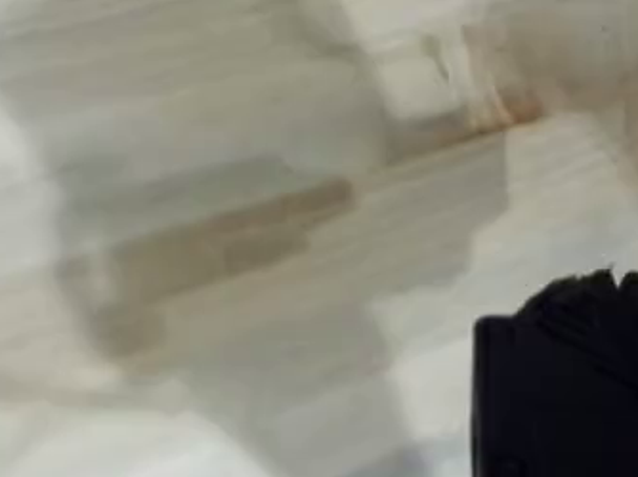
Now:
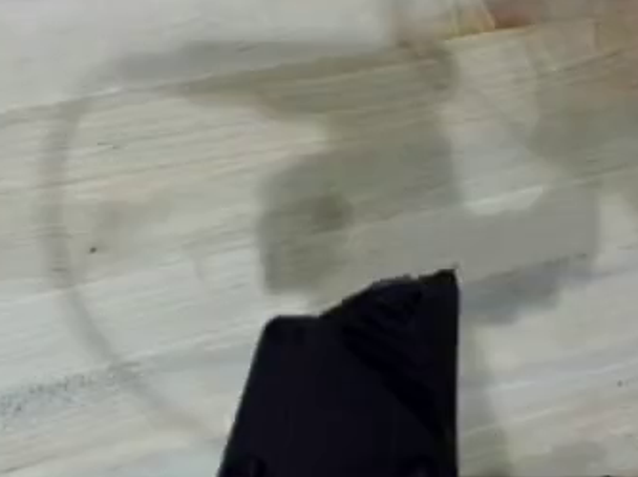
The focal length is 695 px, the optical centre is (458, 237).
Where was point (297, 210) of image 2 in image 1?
[257, 394]
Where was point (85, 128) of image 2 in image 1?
out of view
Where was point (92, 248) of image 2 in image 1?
out of view
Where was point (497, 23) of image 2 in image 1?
[514, 119]
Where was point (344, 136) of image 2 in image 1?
[318, 290]
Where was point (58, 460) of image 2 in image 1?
out of view
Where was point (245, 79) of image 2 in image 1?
[171, 238]
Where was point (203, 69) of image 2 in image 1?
[103, 235]
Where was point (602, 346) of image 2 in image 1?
hidden
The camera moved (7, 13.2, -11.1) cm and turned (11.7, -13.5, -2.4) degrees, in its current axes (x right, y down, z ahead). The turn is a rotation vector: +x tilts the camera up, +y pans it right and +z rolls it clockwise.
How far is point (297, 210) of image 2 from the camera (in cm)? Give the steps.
Same point in image 1: (257, 394)
Lens distortion: small
With the camera's turn undone = (257, 394) rotated by (-11.7, 13.5, 2.4) degrees = (409, 537)
Shift in y = 537 − 210 = 327 px
Pixels from centre = 537 − 237 = 300 px
Depth = (focal length × move down − pixels from centre × move ahead) / shift = (695 × 13.2 − 300 × (-11.1)) / 327 = (9174 − (-3330)) / 327 = 12504 / 327 = 38.2 cm
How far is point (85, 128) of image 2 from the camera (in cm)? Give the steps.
Same point in image 1: out of view, so can't triangulate
Depth by eye ≈ 35.3 cm
